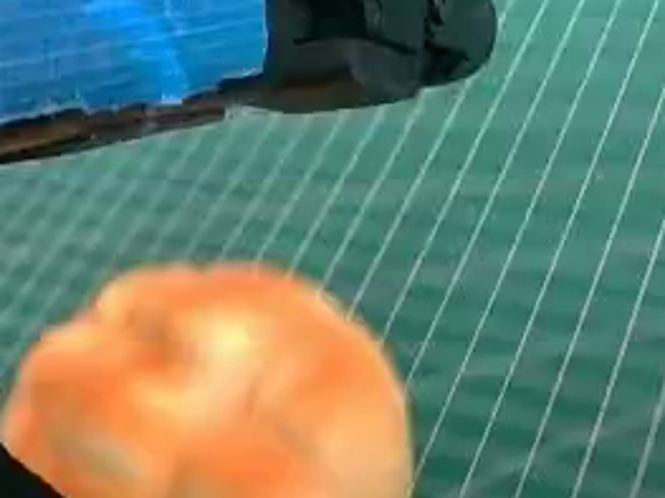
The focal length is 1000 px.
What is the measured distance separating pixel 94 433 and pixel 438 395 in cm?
7.4

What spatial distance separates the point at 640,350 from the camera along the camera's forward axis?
0.195 metres

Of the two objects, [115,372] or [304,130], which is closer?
[115,372]

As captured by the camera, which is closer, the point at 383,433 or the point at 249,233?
the point at 383,433

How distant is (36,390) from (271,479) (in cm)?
4.9

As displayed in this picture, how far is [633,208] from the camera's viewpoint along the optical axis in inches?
8.61

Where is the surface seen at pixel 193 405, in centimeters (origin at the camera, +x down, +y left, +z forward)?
(2.4, 2.2, 15.3)

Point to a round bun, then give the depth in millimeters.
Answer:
(208, 463), 148 millimeters

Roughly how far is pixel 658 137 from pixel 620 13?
47 millimetres

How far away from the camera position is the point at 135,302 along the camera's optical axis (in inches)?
6.86

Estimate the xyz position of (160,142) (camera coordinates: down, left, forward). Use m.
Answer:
(-0.029, 0.048, 0.274)

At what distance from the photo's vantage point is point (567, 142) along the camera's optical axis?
0.236 metres

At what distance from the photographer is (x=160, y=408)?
0.503ft

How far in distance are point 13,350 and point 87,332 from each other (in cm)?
7.0

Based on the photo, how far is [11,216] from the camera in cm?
26.9

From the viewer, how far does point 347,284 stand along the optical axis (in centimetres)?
22.4

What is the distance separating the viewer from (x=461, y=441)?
19.1cm
